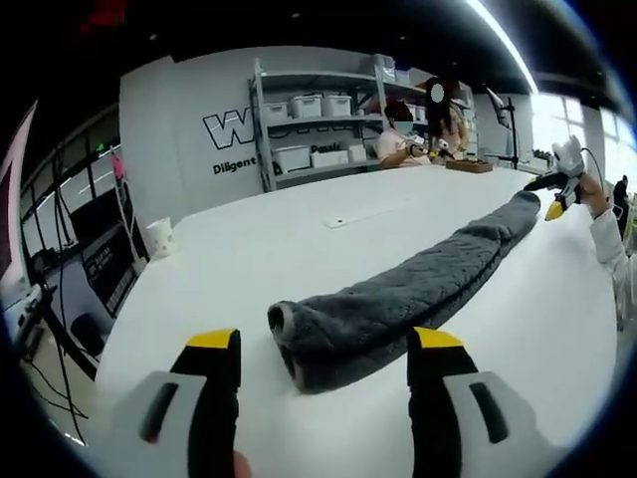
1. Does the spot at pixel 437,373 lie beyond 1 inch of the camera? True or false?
True.
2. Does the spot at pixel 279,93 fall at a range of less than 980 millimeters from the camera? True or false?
False.
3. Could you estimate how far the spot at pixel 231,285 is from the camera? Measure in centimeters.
29.5 centimeters.
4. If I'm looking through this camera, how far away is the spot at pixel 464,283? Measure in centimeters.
18.9 centimeters.
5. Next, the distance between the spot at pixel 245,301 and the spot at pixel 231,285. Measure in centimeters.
5.4 centimeters.
